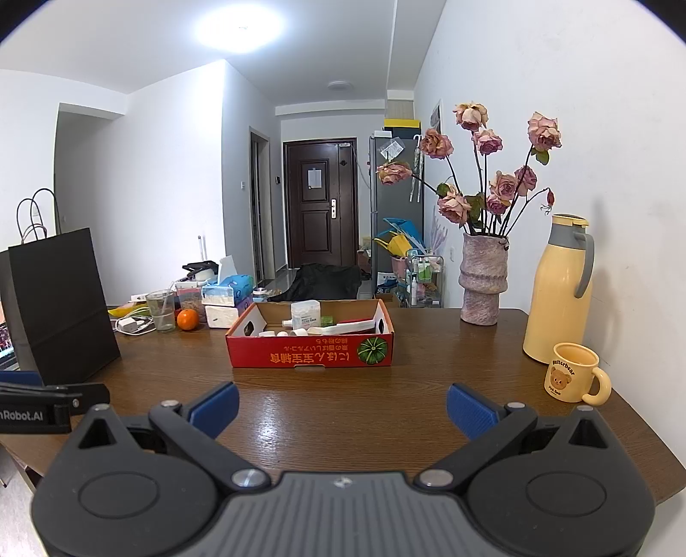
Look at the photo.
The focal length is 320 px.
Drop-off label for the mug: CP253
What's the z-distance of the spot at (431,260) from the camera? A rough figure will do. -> roughly 229 centimetres
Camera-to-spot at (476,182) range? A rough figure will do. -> roughly 151 centimetres
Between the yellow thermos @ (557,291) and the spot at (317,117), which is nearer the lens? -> the yellow thermos @ (557,291)
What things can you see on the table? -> A black paper bag, a glass cup, an orange fruit, tissue packs, a red box, a vase of flowers, a jug and a mug.
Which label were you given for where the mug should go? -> The drop-off label for the mug is CP253.
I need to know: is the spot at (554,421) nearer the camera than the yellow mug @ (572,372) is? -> yes
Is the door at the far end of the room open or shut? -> It's shut.
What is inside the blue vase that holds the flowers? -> The vase is pinkish-grey rather than blue, and it holds pink roses on long stems.
